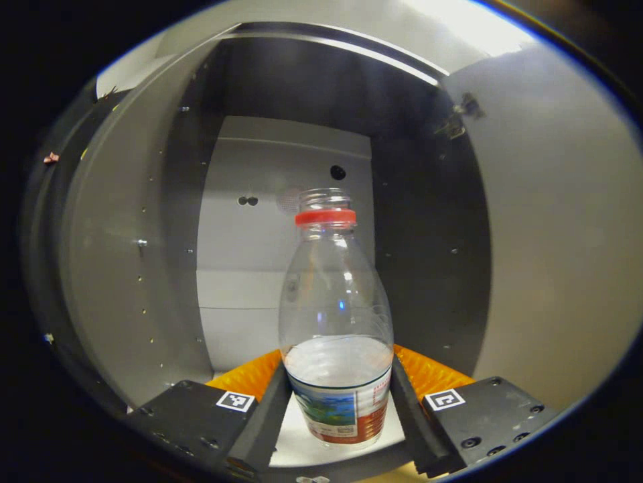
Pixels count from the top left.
Which is closer to where the photo was taken from, point column 374, row 130 or point column 422, row 300?
point column 422, row 300
Point column 201, row 215 or point column 362, row 392: which one is farther away from the camera?
point column 201, row 215
How much distance separates the camera from point column 365, row 93?
28.9 centimetres
How far back from the lens is point column 429, row 133?
28.4 centimetres
how far apart point column 201, row 215 and point column 244, row 196
9.4 centimetres
what is distance of point column 244, row 196 to the camera
38.2 centimetres
